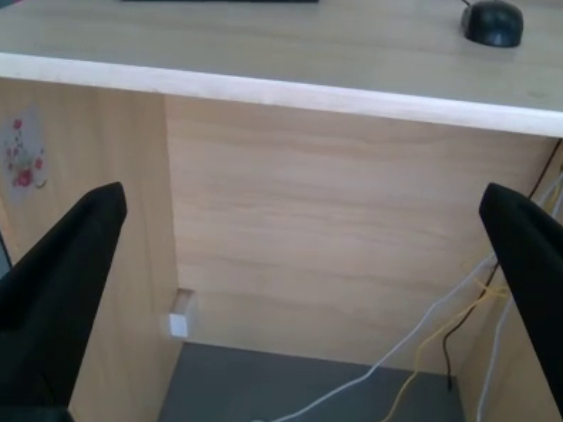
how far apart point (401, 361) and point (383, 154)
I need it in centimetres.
About 59.0cm.
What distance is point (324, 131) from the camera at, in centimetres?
About 82.6cm.
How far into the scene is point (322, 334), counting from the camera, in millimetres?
About 1151mm.
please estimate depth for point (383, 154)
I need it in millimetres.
About 842mm.
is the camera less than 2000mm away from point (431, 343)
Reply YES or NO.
YES.
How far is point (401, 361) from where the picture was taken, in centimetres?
About 116.6cm.
